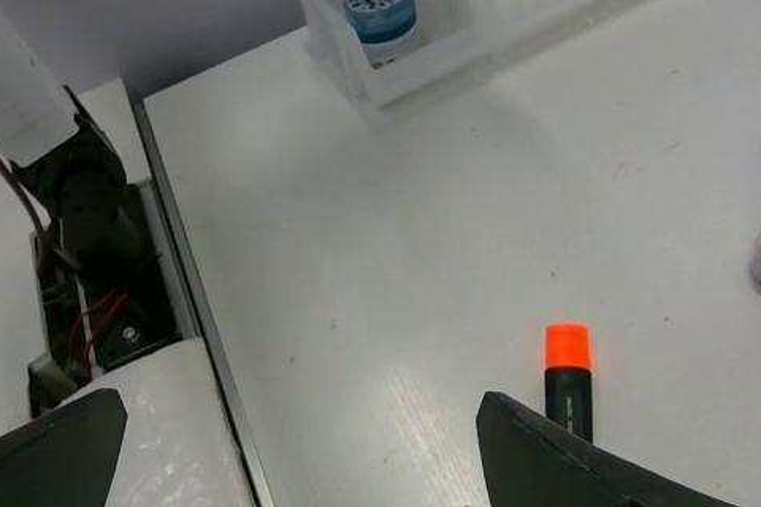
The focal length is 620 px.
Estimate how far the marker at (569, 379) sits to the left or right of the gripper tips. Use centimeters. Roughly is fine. Right 16 cm
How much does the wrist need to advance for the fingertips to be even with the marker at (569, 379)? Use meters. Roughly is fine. Around 0.14 m
